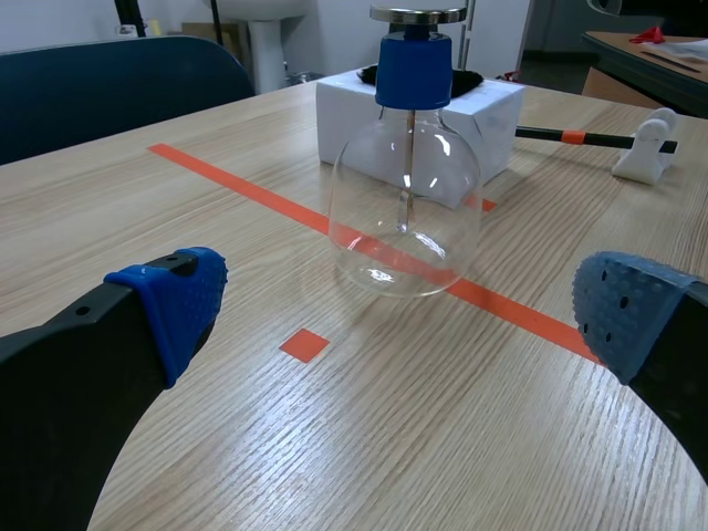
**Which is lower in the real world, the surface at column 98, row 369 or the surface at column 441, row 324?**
The surface at column 441, row 324.

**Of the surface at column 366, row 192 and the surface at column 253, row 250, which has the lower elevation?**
The surface at column 253, row 250.

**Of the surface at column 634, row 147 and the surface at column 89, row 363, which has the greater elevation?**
The surface at column 89, row 363.

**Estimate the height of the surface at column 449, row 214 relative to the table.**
Approximately 6 cm.

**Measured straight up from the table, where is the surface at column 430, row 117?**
Approximately 10 cm.

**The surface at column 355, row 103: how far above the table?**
Approximately 7 cm.

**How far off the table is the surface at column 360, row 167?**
Approximately 8 cm.

